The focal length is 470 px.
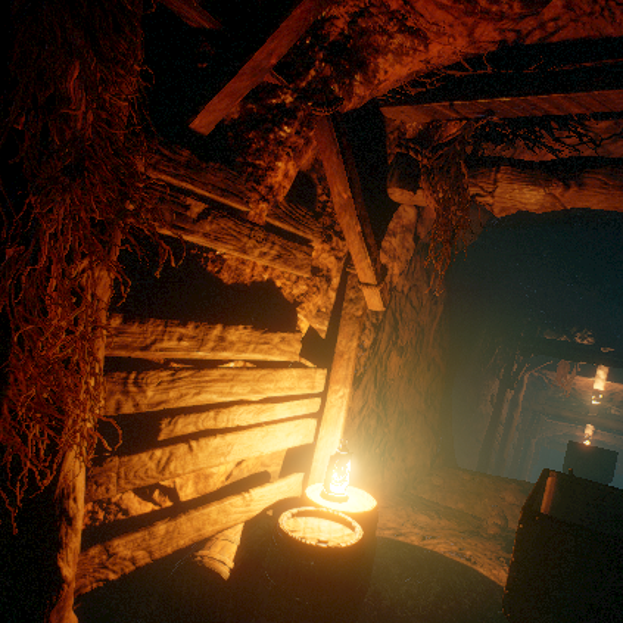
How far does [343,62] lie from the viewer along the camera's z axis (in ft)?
9.88

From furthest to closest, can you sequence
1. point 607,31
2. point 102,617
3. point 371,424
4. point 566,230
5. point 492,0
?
point 566,230 → point 371,424 → point 102,617 → point 607,31 → point 492,0

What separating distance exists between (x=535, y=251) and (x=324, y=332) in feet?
20.4

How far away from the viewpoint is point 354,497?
12.7ft

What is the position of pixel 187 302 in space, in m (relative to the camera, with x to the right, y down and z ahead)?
(-0.82, -0.05, 3.22)

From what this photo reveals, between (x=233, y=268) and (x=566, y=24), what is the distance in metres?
2.53

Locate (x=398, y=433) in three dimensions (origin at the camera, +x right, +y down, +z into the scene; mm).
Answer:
(1361, 1912, 7108)

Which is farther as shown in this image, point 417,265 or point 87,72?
point 417,265

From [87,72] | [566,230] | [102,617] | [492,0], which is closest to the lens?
[87,72]

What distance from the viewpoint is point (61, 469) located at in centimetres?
201

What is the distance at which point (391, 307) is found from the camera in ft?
20.3

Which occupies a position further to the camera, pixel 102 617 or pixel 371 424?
pixel 371 424

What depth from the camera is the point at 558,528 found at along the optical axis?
273 centimetres

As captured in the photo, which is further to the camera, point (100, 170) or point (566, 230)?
point (566, 230)

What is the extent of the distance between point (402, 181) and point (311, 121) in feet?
3.55

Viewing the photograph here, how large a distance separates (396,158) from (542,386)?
49.9 feet

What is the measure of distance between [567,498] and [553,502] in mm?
132

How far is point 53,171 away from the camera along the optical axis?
1770 mm

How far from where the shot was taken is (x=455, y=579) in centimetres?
447

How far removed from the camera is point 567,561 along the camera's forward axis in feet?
8.83

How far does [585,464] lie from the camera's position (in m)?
10.1

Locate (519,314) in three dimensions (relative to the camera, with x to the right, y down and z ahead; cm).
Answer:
(509, 9, 1130)

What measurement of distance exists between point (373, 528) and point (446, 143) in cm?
327
